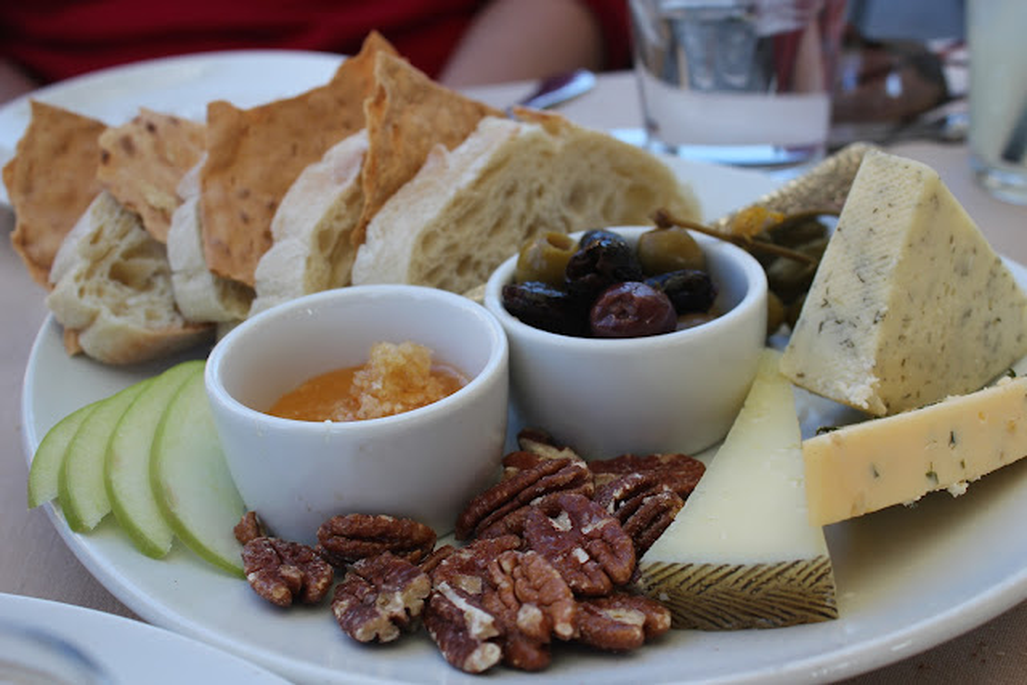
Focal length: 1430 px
**Question:** Looking at the bowl of olives, how wide is it? Write numbers in words.
**Answer:** seven centimetres

**Question:** how far away is the pile of nuts from the camera in this shot
Write numbers in words.
**Answer:** thirty-one centimetres

**Question:** Could you figure out which of the green apple slice near (196, 478) and the bread slice near (511, 201) is farther away?
**Answer:** the bread slice

**Question:** Which is closer to the camera if you compare the aged cheese wedge near (748, 530) and the flatbread cracker near (271, 159)?
**Answer:** the aged cheese wedge

**Question:** Give an estimate of the distance between the green apple slice near (196, 478) and the bowl of olives near (629, 336). Write numbers in words.
**Answer:** eleven centimetres

